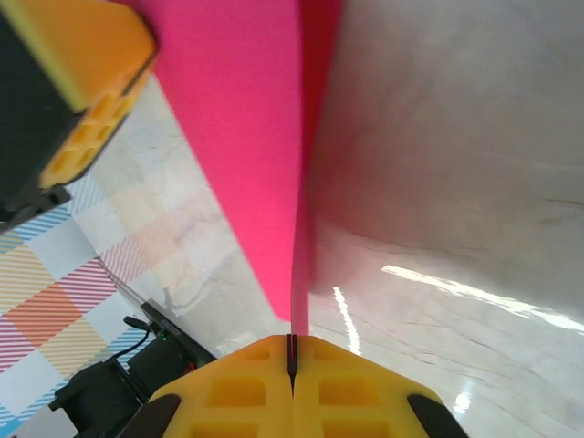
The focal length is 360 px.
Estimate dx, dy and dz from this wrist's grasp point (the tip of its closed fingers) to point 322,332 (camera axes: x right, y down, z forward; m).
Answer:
(0.014, 0.016, 0.071)

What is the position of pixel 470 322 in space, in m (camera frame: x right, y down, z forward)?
(0.049, 0.028, 0.096)

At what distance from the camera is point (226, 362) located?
0.246ft

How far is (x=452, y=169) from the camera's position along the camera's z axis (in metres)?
0.075

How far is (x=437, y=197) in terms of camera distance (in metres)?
0.082

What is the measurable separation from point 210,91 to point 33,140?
5.3 cm

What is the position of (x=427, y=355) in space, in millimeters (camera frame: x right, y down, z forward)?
(46, 45, 118)

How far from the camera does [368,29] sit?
0.071 metres

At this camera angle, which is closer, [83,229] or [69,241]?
[83,229]

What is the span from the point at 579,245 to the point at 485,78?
0.117 ft

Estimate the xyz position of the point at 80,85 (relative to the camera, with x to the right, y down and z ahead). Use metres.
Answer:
(-0.059, -0.038, 0.101)

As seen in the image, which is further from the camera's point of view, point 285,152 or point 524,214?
point 285,152

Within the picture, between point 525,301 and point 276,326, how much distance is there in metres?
0.141

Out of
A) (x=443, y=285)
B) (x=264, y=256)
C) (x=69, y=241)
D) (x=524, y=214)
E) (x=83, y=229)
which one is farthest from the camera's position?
(x=69, y=241)

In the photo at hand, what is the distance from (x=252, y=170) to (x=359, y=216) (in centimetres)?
4.3

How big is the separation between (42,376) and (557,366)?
78.6 centimetres

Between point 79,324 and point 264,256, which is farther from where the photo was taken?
point 79,324

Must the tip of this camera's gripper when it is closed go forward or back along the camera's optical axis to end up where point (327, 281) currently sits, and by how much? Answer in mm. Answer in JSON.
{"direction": "forward", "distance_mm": 44}

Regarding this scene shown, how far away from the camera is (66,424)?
36.3 centimetres

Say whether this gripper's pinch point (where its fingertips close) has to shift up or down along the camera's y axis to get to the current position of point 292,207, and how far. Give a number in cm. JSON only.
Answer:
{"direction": "up", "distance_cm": 3.9}

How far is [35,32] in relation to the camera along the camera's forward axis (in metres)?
0.095

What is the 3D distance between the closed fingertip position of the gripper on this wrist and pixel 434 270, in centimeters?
4.3

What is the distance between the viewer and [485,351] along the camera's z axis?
98mm

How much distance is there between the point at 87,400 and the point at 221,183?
14.18 inches

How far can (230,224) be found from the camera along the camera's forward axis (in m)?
0.164

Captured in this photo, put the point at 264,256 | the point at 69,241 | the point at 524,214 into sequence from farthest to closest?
the point at 69,241 > the point at 264,256 > the point at 524,214

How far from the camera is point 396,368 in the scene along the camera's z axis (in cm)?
13.6
